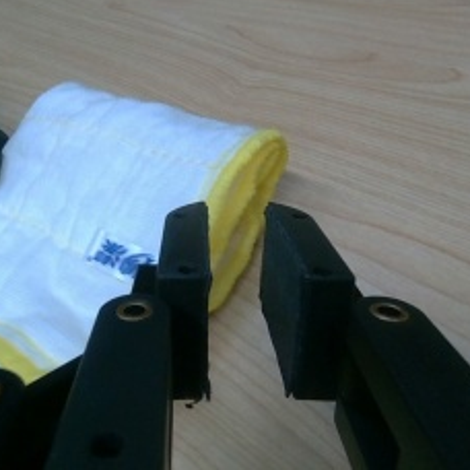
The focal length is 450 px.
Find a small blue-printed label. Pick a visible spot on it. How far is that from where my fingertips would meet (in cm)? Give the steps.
Where the fingertips would meet: pixel (226, 256), depth: about 11.2 cm
Small blue-printed label: pixel (116, 256), depth: about 15.6 cm
Ahead = object depth - fingertip depth = 15.6 - 11.2 = 4.4 cm
Right of the fingertips: about -3.5 cm
Down from the fingertips: about 0.3 cm
Total distance = sqrt(ahead^2 + right^2 + down^2) = sqrt(4.4^2 + (-3.5)^2 + 0.3^2) = 5.6 cm
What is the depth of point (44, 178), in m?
0.19
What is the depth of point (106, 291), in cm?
14.7
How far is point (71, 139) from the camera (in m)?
0.19
